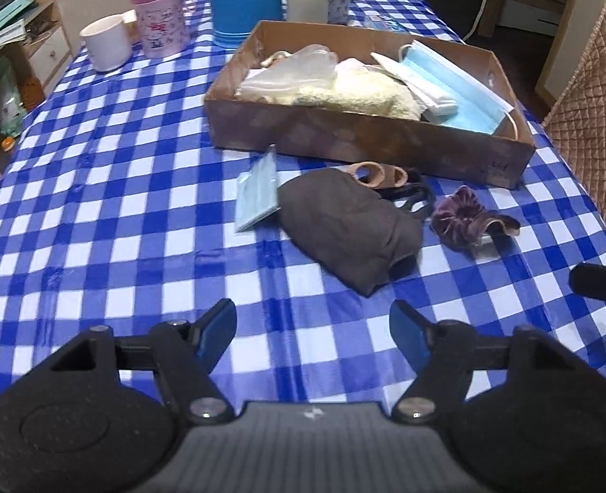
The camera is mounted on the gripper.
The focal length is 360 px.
Is there a dark cloth mask in view?
=> Yes.
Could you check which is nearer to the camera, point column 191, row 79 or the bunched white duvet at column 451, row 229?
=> This image doesn't seem to have a bunched white duvet in it.
Estimate the distance between the camera and point column 410, row 332. Answer in m.
=> Its depth is about 0.116 meters.
Give the pixel coordinates of a cardboard box.
=> column 372, row 141
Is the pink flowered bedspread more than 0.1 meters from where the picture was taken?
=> I can't spot any pink flowered bedspread.
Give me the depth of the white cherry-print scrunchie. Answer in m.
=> This image doesn't seem to have a white cherry-print scrunchie in it.
